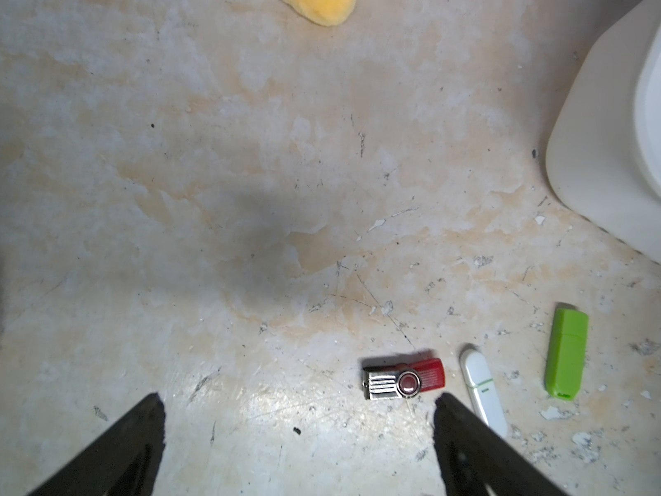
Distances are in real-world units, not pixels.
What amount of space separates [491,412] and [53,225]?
315 millimetres

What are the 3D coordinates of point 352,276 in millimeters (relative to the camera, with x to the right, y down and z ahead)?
(14, 19, 195)

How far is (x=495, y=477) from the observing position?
6.9 centimetres

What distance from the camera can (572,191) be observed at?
203mm

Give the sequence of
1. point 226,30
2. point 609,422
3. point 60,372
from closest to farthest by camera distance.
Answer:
point 60,372 → point 226,30 → point 609,422

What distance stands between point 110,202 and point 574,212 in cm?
33.2

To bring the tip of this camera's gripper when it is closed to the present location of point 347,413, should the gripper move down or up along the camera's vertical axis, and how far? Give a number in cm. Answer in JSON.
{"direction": "down", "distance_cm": 5.5}

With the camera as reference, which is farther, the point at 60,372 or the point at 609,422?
the point at 609,422

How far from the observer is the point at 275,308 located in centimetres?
18.6

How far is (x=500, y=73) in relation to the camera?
0.221 metres

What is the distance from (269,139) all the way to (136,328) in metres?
0.149

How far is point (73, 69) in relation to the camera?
6.92 inches

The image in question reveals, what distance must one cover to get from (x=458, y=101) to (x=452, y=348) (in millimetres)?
169

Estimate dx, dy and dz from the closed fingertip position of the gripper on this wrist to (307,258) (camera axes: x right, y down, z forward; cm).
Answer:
(-0.9, -4.4, 9.7)

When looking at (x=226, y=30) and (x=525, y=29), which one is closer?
(x=226, y=30)

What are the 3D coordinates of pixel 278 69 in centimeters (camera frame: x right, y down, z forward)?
(-3.8, -12.0, 19.6)

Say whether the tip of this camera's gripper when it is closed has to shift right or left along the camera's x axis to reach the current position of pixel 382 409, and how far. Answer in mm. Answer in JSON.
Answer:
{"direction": "right", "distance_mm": 42}

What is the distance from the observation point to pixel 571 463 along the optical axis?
0.691ft

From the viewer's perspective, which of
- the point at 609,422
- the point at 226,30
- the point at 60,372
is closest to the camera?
the point at 60,372

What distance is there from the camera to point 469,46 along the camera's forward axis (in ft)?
0.717

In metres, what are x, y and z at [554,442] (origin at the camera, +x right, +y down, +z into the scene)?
(0.157, 0.129, 0.210)

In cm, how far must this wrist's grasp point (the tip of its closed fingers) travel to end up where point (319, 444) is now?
11.7

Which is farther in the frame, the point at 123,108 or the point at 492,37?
the point at 492,37

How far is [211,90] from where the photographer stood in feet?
0.618

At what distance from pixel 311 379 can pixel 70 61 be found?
0.860 feet

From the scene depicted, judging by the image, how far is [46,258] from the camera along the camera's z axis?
166mm

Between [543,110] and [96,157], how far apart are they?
324mm
